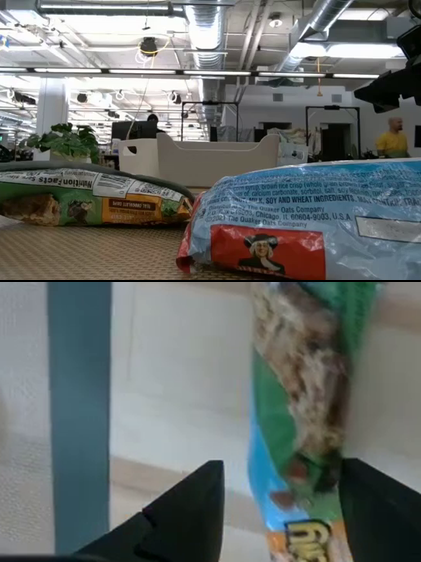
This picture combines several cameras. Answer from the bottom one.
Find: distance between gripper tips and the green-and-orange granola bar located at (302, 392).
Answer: About 1.0 in
